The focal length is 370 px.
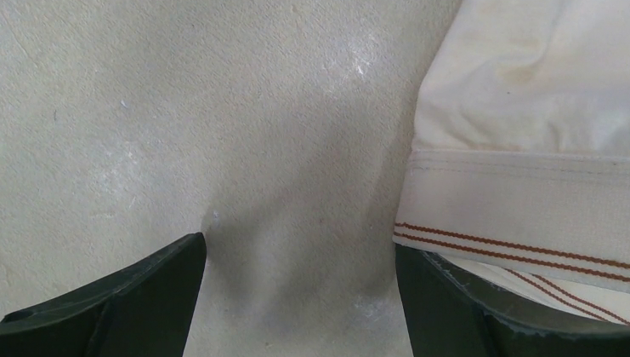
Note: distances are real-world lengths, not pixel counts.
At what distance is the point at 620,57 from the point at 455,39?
5.7 cm

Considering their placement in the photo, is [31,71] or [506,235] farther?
[31,71]

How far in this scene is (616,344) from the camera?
1.67 inches

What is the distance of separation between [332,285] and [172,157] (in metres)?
0.086

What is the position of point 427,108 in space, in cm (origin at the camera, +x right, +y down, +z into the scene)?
(4.1, -2.5, 13.2)

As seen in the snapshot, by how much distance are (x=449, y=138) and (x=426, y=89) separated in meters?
0.020

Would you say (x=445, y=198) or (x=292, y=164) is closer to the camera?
(x=445, y=198)

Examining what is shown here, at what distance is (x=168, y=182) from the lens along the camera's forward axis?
15.3 cm

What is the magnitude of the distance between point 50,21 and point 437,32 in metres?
0.152

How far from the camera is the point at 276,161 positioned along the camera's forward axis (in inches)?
5.89

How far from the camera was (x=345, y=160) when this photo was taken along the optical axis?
0.488ft

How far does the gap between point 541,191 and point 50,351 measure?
0.136 metres

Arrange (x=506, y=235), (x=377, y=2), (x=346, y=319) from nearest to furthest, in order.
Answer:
(x=506, y=235) < (x=377, y=2) < (x=346, y=319)

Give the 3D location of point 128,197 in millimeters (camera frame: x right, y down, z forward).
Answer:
(-79, 8, 155)

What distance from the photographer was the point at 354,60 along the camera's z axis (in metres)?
0.142

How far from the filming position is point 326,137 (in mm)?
147

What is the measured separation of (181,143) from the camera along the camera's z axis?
150mm

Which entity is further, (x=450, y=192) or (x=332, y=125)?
(x=332, y=125)

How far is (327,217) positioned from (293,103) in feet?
0.159

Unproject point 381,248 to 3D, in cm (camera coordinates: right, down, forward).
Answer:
(2.8, 2.9, 15.4)

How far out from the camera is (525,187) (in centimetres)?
12.1

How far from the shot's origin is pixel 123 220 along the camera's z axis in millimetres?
156

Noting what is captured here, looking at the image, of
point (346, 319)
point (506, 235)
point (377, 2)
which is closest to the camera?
point (506, 235)
